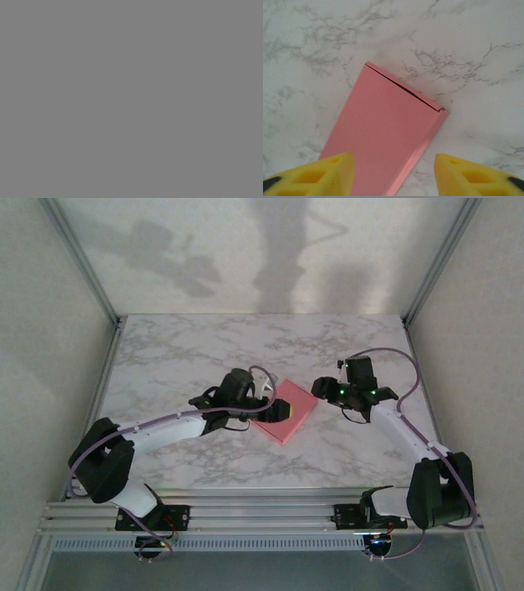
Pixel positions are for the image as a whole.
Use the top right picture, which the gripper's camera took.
How far must the jaws travel forward to reach the level of the paper box near x=386, y=139?
Answer: 4.0 inches
Which way should the end effector shift to line up with the paper box near x=386, y=139, left or right?
Answer: left
